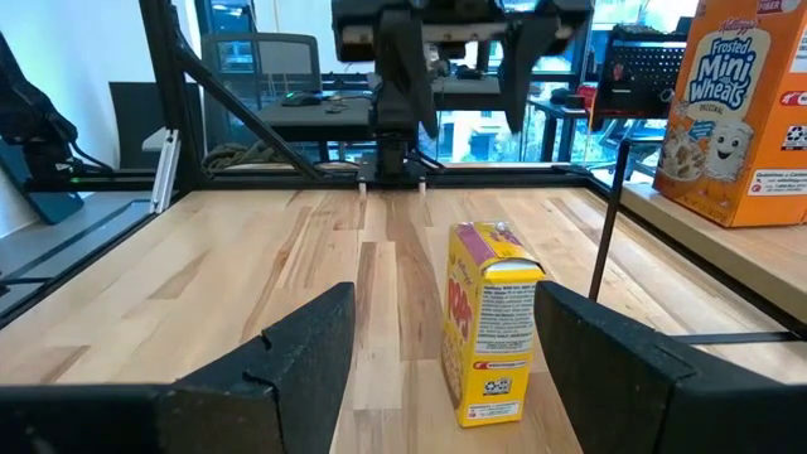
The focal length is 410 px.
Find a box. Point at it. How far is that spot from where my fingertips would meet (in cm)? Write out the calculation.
Where the fingertips would meet: pixel (451, 297), depth ≈ 10.9 cm
Box: pixel (494, 271), depth ≈ 23.1 cm
Ahead = object depth - fingertip depth = 23.1 - 10.9 = 12.2 cm
Right of the fingertips ≈ 3.6 cm
Down from the fingertips ≈ 0.6 cm
Distance = sqrt(ahead^2 + right^2 + down^2) = sqrt(12.2^2 + 3.6^2 + 0.6^2) = 12.7 cm
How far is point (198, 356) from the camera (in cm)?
34.1
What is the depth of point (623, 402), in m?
0.068
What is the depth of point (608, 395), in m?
0.072
